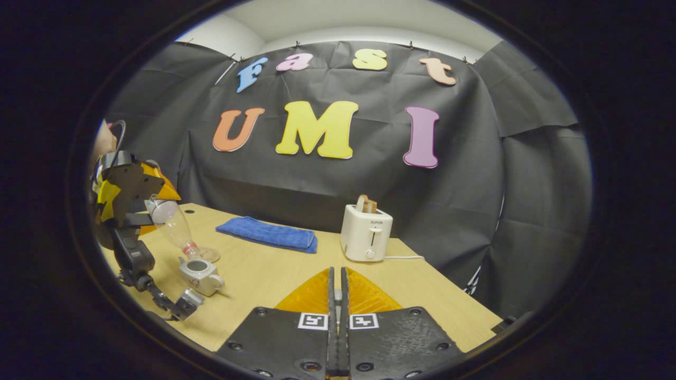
Of the tabletop at (274, 279) and the white toaster at (365, 232), the one farther from the camera is the white toaster.
The camera's distance to the blue cloth at (270, 234) comes out to 54.4 cm.
The vector from the white toaster at (365, 232) to the point at (259, 302) has a length of 33.8 cm.
From the camera's viewpoint, the closer of the point at (393, 224) and the point at (320, 247) is the point at (320, 247).
